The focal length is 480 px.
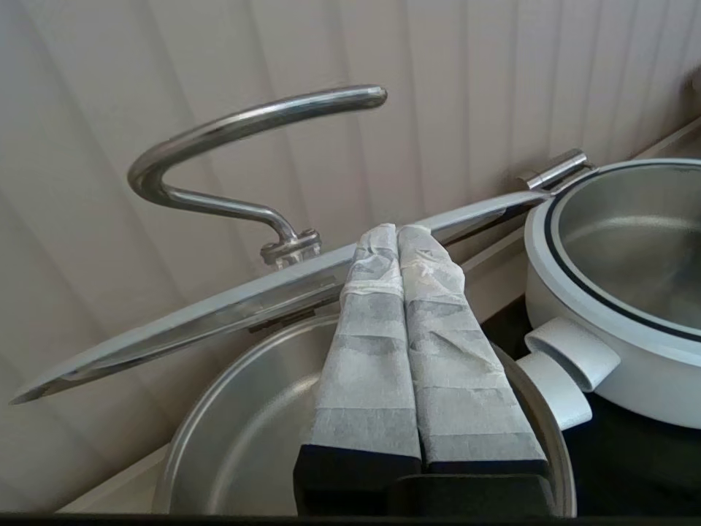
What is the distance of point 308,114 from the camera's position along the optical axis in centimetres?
18.5

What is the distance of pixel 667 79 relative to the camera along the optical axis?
72.7 centimetres

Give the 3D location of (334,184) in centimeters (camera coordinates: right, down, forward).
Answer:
(-1.7, -8.3, 50.5)

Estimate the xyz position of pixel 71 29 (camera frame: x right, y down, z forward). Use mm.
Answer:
(-194, -162, 332)

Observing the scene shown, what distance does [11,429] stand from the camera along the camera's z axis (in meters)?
0.447

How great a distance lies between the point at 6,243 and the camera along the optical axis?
373 mm

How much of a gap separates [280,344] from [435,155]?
0.280m

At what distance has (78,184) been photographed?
381mm

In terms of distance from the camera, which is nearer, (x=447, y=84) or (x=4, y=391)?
(x=4, y=391)

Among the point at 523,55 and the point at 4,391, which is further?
the point at 523,55

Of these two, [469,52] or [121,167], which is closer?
[121,167]

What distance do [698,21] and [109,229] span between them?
85.1cm

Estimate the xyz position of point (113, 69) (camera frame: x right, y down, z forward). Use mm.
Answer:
(-176, -144, 355)

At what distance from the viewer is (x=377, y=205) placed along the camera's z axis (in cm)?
55.0

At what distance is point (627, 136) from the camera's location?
745 millimetres

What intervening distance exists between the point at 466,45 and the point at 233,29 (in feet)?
0.837

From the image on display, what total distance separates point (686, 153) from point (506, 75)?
1.417 ft

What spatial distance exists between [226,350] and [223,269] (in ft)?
0.338

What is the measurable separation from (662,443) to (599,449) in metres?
0.058

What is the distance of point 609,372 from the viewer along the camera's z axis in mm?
427

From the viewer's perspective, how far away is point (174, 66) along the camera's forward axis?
376 mm

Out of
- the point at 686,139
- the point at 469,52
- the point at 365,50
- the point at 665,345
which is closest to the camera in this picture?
the point at 665,345

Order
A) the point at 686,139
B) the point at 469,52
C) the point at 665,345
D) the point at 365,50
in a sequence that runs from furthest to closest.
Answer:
the point at 686,139 > the point at 469,52 > the point at 365,50 > the point at 665,345
